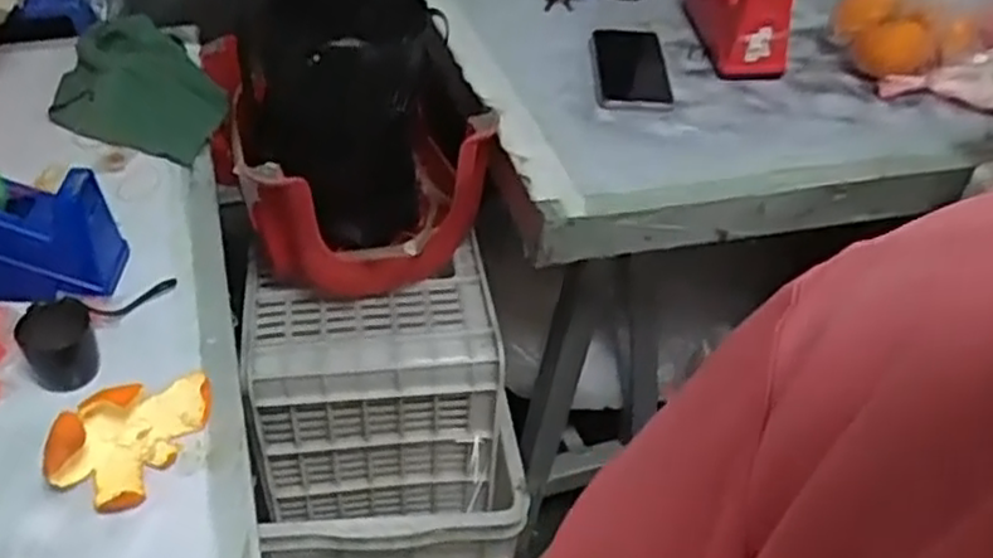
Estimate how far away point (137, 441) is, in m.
0.558
